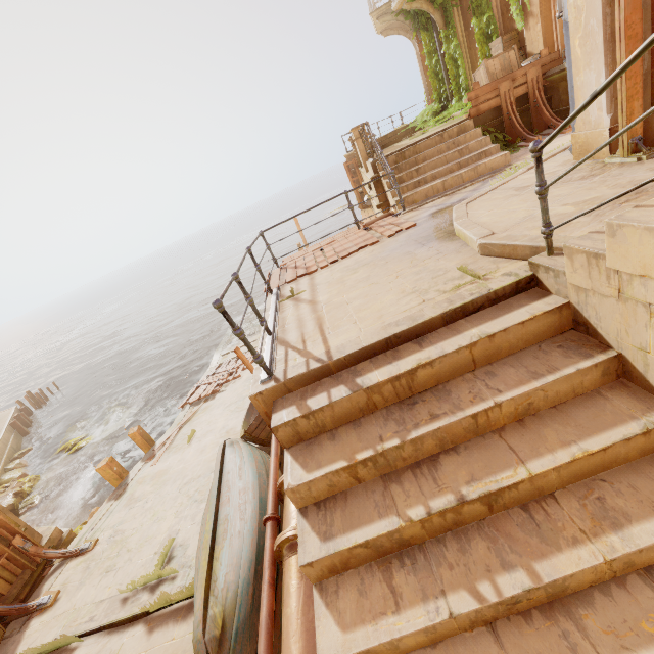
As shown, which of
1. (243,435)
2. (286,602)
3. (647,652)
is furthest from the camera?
(243,435)

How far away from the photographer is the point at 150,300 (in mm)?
69312

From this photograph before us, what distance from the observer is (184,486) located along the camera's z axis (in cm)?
885

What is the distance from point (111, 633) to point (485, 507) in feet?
22.9

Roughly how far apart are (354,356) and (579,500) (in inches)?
80.0

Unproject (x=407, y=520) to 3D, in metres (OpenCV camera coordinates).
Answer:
(0.58, 1.41, 2.37)

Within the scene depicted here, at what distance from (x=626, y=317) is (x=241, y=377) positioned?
1553cm

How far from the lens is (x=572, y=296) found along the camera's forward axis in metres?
2.80

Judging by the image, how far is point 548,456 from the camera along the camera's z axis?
235 cm

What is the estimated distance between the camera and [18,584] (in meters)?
7.45

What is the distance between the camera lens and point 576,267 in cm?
260

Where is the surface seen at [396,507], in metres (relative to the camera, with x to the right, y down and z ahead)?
(0.53, 1.37, 2.49)

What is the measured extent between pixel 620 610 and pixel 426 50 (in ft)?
61.9

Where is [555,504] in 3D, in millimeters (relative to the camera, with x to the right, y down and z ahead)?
(1608, 1249, 2303)

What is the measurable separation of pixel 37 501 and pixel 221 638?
17876mm

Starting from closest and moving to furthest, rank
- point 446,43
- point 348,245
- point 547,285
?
point 547,285, point 348,245, point 446,43

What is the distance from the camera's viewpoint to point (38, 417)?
1154 inches

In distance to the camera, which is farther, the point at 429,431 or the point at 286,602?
the point at 286,602

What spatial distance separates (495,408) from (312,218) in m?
79.6

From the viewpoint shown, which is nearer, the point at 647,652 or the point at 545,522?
the point at 647,652

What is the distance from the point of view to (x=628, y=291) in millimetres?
2240

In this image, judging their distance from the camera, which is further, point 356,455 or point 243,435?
point 243,435

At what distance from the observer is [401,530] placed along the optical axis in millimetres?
2367
